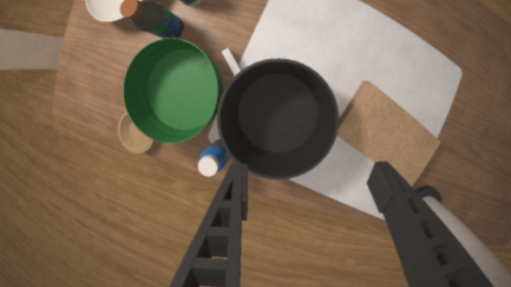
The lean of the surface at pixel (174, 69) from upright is 90°.
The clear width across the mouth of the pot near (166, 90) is 16.7 cm.
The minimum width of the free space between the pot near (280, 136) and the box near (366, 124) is 2.0 cm.
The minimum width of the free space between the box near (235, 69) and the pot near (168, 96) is 1.8 cm.
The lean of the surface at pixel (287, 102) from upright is 90°.
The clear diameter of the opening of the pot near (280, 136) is 16.6 cm.
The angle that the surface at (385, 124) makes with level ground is 0°.
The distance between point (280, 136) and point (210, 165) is 14.3 cm.
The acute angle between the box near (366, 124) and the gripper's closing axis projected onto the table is 32°.
